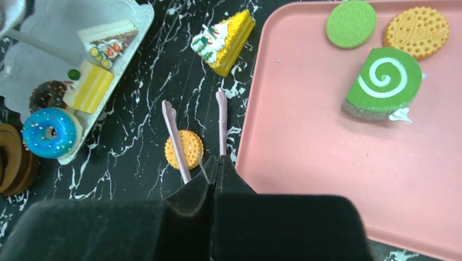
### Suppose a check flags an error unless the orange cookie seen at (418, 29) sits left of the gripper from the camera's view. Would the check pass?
no

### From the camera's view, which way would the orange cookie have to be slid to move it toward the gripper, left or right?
left

